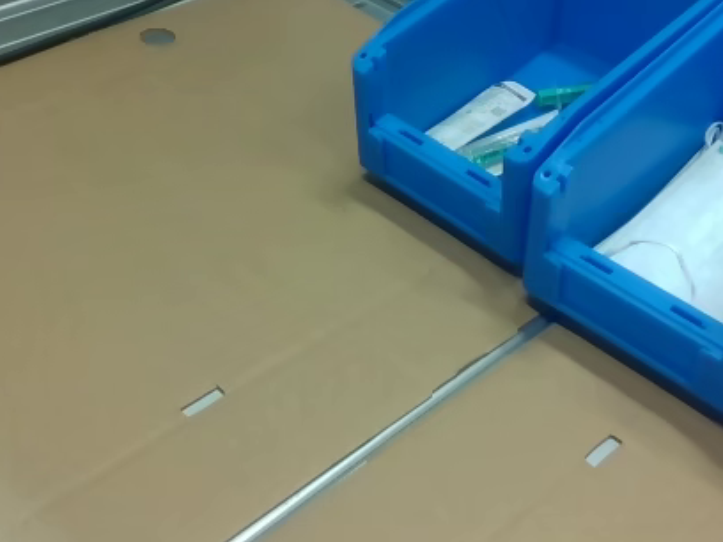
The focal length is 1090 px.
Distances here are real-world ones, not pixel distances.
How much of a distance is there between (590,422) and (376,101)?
0.254 meters

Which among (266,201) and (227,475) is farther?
(266,201)

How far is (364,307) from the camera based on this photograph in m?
0.685

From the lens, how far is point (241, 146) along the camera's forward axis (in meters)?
0.811

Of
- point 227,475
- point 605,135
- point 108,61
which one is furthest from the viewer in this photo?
point 108,61

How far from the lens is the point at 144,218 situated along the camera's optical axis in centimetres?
73.4

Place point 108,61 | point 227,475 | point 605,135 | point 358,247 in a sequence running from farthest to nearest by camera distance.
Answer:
point 108,61, point 358,247, point 605,135, point 227,475

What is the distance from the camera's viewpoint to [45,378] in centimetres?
61.7

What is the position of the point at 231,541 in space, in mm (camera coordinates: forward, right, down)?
(548, -65, 134)

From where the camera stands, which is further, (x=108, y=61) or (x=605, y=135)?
(x=108, y=61)

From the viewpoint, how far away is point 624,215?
729 mm

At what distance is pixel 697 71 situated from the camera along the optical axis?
0.712 metres

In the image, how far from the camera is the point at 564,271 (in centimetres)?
65.1

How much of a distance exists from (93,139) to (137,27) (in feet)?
0.565

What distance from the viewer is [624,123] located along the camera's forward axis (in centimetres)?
66.2

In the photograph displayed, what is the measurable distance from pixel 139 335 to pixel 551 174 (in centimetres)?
25.9

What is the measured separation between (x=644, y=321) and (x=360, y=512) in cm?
19.6

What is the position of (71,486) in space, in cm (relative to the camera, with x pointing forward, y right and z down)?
(56.3, -14.9, 11.1)

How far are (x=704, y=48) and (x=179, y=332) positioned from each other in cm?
37.4

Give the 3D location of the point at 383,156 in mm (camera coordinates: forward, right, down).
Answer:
(748, 15, -79)

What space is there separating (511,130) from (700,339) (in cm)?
25.8

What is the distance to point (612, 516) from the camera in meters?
0.581

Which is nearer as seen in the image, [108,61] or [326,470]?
[326,470]
